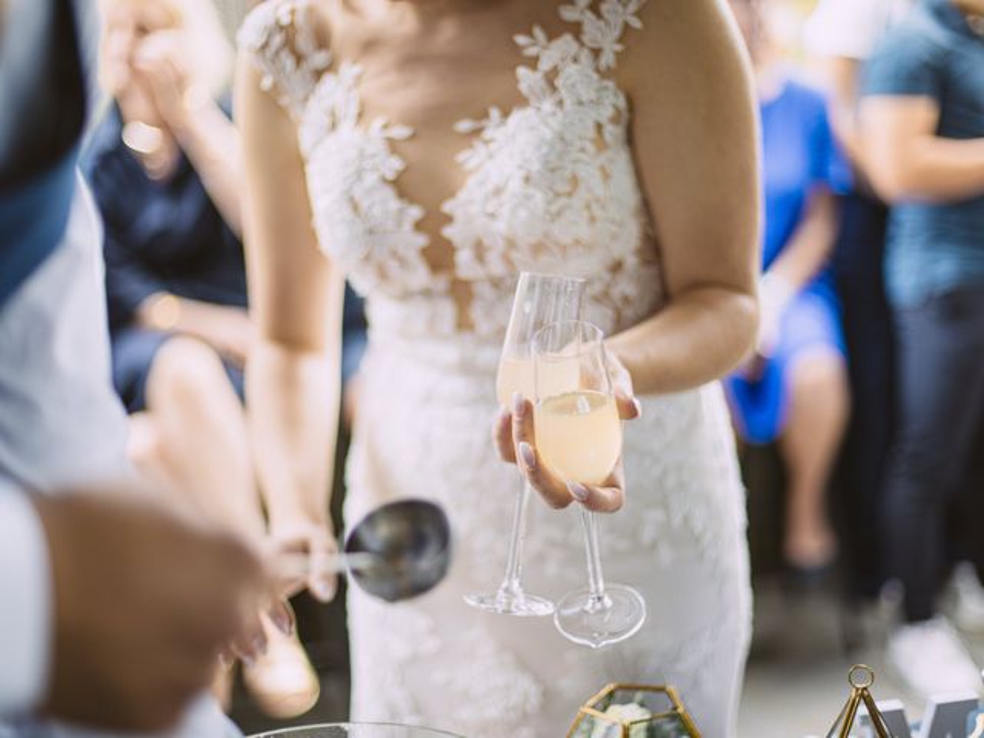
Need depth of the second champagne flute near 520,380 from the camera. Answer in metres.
1.25 metres
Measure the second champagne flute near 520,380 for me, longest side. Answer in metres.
0.22 metres
